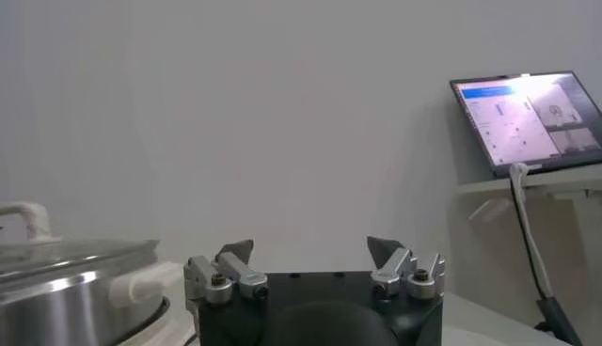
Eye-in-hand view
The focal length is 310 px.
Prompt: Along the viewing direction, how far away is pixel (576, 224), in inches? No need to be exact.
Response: Looks like 22 inches.

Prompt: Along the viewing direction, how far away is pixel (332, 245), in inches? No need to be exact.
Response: Looks like 27 inches.

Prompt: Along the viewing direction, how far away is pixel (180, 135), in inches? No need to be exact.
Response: Looks like 26 inches.

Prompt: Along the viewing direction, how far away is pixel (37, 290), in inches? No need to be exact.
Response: Looks like 8 inches.

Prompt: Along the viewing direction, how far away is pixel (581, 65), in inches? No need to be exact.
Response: Looks like 31 inches.

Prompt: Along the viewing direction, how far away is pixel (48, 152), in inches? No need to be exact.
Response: Looks like 25 inches.

